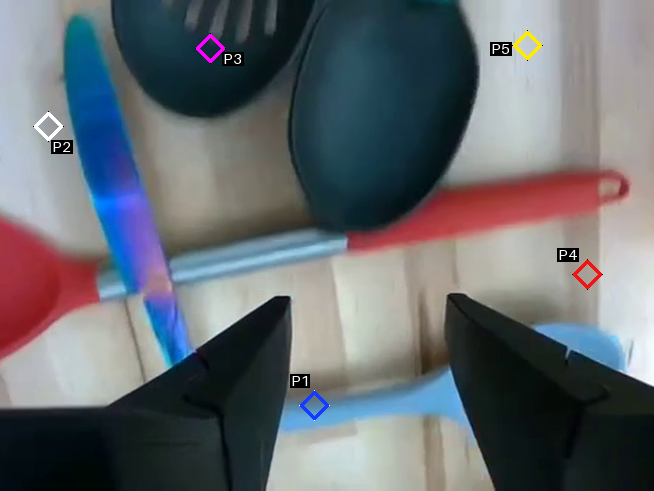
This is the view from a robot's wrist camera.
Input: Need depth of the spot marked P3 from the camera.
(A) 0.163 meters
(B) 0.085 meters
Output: A
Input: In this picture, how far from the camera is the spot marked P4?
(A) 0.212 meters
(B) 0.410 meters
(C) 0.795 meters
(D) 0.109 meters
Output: A
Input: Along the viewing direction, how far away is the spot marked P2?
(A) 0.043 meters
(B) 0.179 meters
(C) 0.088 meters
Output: B
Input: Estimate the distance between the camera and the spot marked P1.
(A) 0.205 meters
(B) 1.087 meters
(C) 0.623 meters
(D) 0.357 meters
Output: A
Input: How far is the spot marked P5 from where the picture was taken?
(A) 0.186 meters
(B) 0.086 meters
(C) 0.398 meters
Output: A
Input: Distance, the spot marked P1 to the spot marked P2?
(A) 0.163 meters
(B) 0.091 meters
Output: A
